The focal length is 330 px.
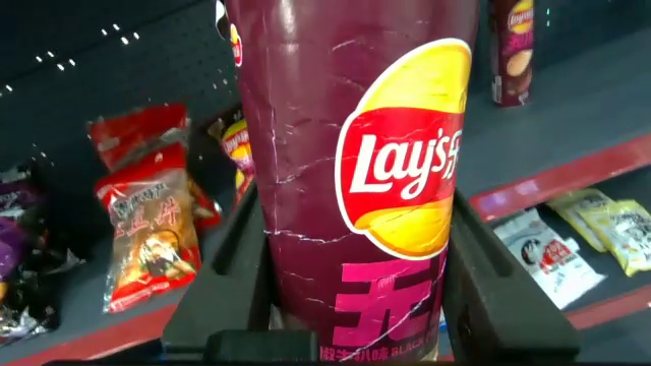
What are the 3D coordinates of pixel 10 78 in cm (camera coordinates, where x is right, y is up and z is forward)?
(-55.7, 19.0, 57.4)

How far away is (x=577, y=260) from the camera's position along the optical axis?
28.56 inches

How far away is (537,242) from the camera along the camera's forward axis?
2.518 ft

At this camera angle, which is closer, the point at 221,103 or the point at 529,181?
the point at 529,181

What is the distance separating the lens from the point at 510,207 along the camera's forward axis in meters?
0.436

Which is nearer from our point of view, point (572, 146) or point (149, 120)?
point (572, 146)

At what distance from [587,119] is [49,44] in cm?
88.4

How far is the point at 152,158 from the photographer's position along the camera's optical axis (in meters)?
0.596

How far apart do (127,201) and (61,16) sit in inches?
12.66

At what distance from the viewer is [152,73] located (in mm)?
600

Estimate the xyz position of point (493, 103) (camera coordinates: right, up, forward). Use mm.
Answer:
(327, 163, 637)

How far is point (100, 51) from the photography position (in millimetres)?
572

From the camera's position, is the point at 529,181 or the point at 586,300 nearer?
the point at 529,181

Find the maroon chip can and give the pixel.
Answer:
[355,153]

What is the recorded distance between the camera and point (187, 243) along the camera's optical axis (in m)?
0.524

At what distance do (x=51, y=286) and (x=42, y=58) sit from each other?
435 mm

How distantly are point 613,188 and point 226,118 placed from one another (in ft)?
3.191

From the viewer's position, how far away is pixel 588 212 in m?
0.818
